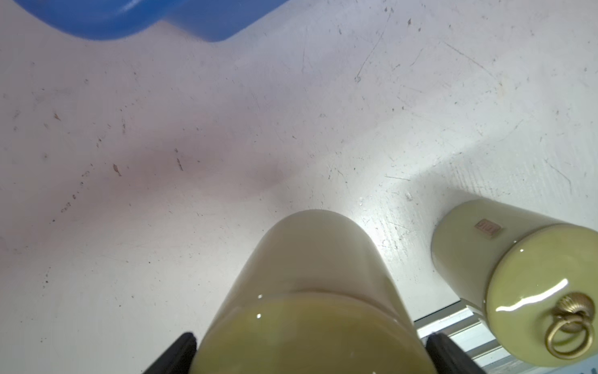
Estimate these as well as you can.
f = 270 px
distance from the spot at [258, 339] to the spot at [13, 20]? (Unit: mm)
Answer: 317 millimeters
I'd like to know the distance between the spot at [24, 74] and the spot at [374, 10]. (Unit: mm)
Answer: 290 millimeters
Is the spot at [454, 280] nearer to the camera than the spot at [341, 129], or the other way round?
Answer: The spot at [454, 280]
Say the depth of the spot at [258, 339]. (Unit: mm)
Answer: 70 millimeters
Does the spot at [384, 52] fall at a range of less than 110 millimeters from the camera?
Answer: No
Camera distance of the spot at [24, 74]? (Unit: mm)
Answer: 238 millimeters
What is the depth value of the spot at [13, 20]? (Unit: mm)
Answer: 233 millimeters
